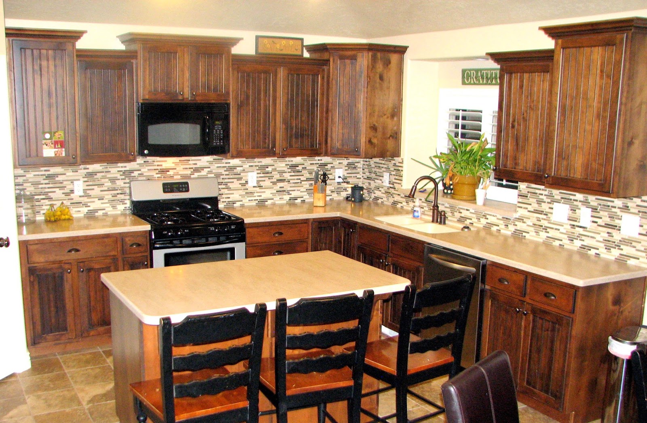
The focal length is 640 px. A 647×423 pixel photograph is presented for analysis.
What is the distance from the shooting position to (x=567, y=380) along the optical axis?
143 inches

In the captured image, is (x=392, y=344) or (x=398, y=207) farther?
(x=398, y=207)

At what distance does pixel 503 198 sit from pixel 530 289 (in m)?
1.53

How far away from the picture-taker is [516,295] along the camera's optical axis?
3883mm

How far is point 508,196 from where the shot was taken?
514cm

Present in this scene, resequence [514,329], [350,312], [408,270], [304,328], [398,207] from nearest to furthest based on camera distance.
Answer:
[350,312] < [304,328] < [514,329] < [408,270] < [398,207]

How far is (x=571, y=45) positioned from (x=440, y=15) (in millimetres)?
1206

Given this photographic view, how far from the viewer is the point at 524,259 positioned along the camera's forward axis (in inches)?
153

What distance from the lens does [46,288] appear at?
14.9 feet

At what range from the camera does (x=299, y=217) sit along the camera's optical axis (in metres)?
5.42

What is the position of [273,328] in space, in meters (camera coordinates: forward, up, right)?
(3.14, -0.57, -0.24)

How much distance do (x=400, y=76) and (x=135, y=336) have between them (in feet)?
11.6

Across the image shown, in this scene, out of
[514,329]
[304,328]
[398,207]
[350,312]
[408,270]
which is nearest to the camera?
[350,312]

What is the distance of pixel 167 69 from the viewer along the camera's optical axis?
16.3ft

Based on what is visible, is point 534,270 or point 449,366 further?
point 534,270

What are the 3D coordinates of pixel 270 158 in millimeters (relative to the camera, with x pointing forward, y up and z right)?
(5824, 483, -478)

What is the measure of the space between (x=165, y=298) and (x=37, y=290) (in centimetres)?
206

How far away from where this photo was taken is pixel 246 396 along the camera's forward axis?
2609mm

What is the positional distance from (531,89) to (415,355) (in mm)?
2033

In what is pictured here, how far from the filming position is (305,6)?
191 inches

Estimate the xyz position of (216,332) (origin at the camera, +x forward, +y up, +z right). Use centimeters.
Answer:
(239, -45, -40)

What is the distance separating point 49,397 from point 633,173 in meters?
3.71

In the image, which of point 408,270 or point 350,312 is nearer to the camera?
point 350,312
